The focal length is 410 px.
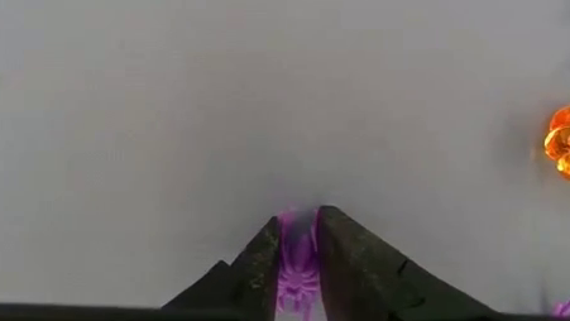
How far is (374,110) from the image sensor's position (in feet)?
0.32

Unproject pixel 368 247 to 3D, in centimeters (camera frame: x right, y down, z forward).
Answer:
(1.6, 1.7, 8.3)

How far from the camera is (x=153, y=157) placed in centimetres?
9.4

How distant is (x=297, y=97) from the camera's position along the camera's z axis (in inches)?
3.75

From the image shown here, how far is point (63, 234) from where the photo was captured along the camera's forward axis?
0.10 metres

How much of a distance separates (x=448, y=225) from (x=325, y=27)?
5.5 cm

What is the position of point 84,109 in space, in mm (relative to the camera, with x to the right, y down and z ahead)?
(-47, -12, 92)

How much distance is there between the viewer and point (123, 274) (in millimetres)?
97

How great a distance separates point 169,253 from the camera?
0.10 metres

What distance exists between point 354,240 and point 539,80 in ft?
0.19

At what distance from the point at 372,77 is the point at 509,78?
0.03 metres

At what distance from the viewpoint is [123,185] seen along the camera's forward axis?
3.71 inches

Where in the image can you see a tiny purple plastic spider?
(296, 276)

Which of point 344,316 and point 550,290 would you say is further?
point 550,290

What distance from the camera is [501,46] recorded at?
98 mm

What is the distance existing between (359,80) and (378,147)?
0.64 inches

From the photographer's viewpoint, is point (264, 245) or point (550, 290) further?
point (550, 290)
